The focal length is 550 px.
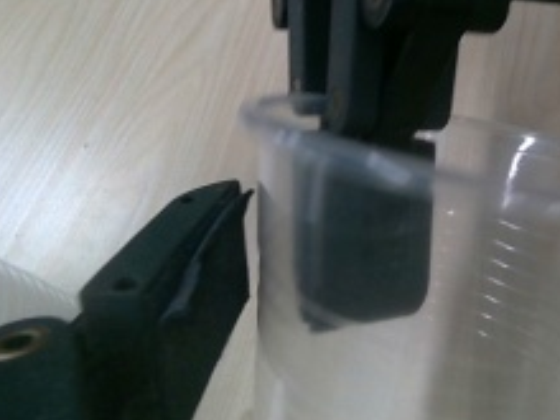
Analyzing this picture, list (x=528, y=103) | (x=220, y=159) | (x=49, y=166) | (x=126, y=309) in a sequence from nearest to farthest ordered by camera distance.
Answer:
(x=126, y=309)
(x=528, y=103)
(x=220, y=159)
(x=49, y=166)

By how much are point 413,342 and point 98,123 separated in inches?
9.01

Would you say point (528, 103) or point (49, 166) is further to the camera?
point (49, 166)

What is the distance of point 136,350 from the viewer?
0.235 feet

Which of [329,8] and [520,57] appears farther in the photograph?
[520,57]

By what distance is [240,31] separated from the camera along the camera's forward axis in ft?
0.90

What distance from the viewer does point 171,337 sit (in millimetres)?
74

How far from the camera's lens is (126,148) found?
264mm

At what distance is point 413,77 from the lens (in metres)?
0.09

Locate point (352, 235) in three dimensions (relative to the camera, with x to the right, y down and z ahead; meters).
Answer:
(0.010, 0.004, 0.077)

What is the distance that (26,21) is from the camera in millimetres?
373

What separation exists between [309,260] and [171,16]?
0.850 feet

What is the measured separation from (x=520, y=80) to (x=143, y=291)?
0.538 ft

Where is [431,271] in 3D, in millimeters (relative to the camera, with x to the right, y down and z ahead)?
(21, 8, 74)

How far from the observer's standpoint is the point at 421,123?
93mm

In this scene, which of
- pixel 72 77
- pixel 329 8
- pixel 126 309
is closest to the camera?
pixel 126 309

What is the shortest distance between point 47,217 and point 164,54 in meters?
0.10

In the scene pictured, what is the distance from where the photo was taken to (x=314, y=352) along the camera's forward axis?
95mm

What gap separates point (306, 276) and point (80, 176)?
207 millimetres

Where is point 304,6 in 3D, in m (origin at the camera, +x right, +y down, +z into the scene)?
(0.005, -0.043, 0.116)

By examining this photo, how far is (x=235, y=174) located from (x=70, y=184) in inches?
3.40

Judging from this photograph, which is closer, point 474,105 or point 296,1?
point 296,1

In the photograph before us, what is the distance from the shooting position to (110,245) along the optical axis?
237 mm
